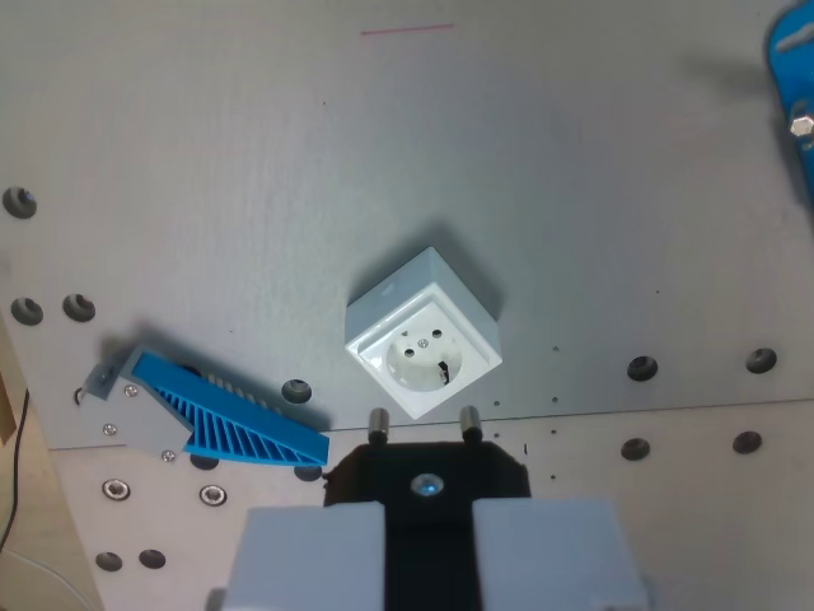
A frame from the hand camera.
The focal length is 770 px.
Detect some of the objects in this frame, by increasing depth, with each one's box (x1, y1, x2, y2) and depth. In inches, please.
white power socket: [346, 248, 502, 419]; 16.3 in
blue plastic bracket: [132, 351, 329, 466]; 17.5 in

